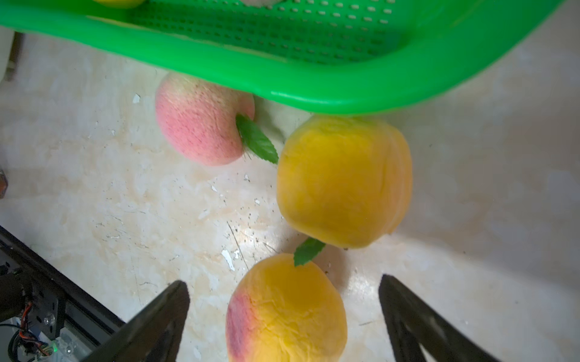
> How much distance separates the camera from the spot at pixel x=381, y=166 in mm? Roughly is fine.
Approx. 91 millimeters
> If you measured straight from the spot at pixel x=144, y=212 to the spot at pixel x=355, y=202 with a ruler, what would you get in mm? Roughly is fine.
Approx. 249 millimeters
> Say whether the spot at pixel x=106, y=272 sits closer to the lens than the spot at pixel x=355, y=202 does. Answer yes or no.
No
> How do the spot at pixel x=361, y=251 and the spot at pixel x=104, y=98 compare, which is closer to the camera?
The spot at pixel x=361, y=251
